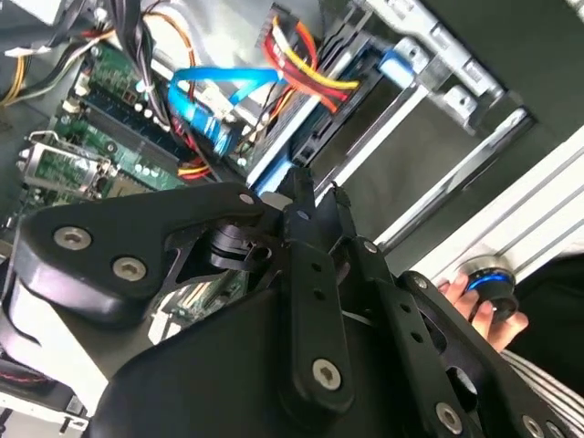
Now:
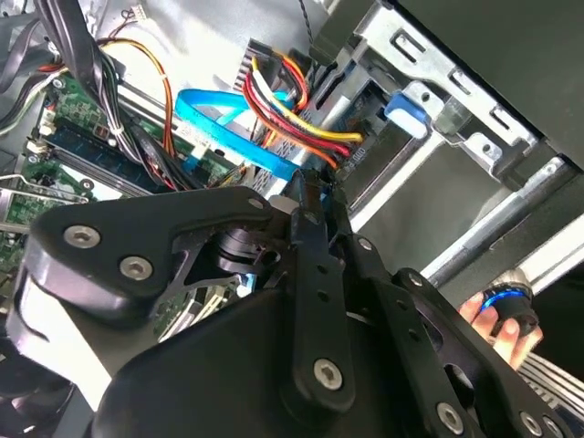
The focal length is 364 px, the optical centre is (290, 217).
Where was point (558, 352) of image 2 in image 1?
[544, 354]
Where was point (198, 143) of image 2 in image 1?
[218, 110]
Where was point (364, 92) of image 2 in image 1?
[363, 55]
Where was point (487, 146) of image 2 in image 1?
[463, 100]
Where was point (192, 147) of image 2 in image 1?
[212, 113]
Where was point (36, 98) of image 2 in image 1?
[73, 63]
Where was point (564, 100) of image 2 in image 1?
[522, 57]
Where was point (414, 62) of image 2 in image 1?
[403, 19]
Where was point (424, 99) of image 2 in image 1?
[411, 55]
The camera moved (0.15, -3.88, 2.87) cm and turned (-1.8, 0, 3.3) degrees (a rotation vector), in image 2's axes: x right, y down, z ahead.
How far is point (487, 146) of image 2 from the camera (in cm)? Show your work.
Match in image 1: (463, 100)
Lens distortion: small
With the camera's turn undone = (463, 100) rotated by (1.8, 0, -3.3) degrees = (457, 77)
Shift in y = 77 - 146 = -69 px
Pixels from centre = 77 - 217 = -140 px
Depth = (focal length * move down - pixels from centre * move ahead) / shift = (364 * (-3.88) - (-140) * 2.87) / (-69) = (-1412.32 - (-401.8)) / (-69) = -1010.52 / (-69) = 14.6 cm
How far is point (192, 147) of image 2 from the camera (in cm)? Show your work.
Match in image 1: (212, 113)
Lens distortion: small
With the camera's turn undone = (212, 113) rotated by (1.8, 0, -3.3) degrees = (205, 105)
Shift in y = 105 - 147 = -42 px
Pixels from centre = 105 - 217 = -112 px
Depth = (focal length * move down - pixels from centre * move ahead) / shift = (364 * (-3.88) - (-112) * 2.87) / (-42) = (-1412.32 - (-321.44)) / (-42) = -1090.88 / (-42) = 26.0 cm
